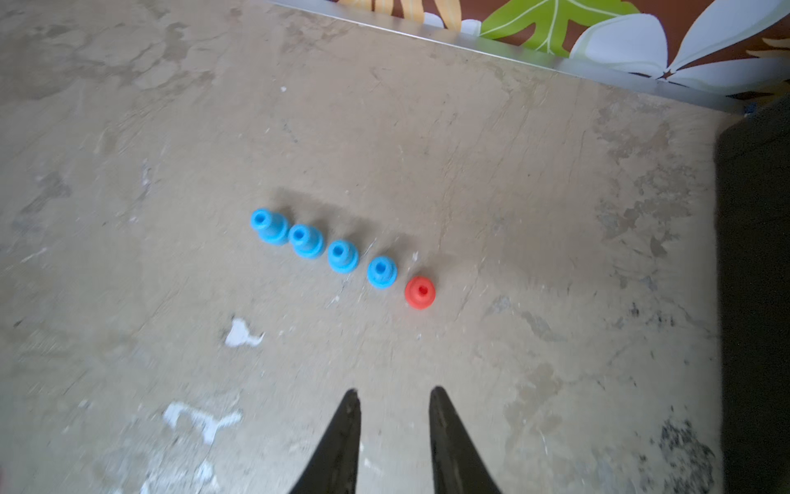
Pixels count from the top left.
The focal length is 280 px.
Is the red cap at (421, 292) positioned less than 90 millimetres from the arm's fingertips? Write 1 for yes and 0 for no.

0

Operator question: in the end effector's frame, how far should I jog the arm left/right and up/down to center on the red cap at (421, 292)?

20 millimetres to the right / 39 millimetres down

